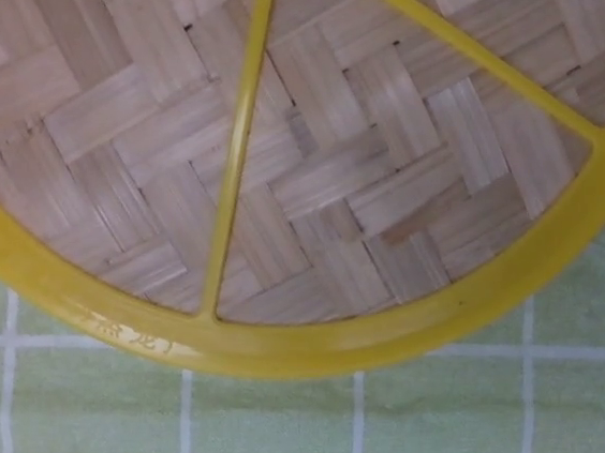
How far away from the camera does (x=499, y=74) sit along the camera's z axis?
24.2 centimetres

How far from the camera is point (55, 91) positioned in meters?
0.243

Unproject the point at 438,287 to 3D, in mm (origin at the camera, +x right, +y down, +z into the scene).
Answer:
(35, 16, 247)

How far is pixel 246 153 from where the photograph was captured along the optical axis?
0.240 meters

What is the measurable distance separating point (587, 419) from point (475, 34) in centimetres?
10.9

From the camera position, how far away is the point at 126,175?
0.798 ft

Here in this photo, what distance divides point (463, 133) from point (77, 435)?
13.0 centimetres

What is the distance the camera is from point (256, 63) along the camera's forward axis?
0.238 m

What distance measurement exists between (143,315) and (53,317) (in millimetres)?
31

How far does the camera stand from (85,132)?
24.3 centimetres

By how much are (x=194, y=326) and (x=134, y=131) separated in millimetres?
51

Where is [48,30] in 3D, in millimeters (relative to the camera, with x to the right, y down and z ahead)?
(-61, -47, 243)

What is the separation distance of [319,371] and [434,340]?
0.031 meters

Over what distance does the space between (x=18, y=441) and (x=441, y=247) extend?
0.124 m

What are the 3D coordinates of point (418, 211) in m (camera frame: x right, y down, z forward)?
(0.029, -0.004, 0.243)

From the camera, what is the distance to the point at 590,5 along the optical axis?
0.814 feet

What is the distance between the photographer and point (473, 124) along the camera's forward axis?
9.58 inches

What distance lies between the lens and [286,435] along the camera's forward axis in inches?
10.28
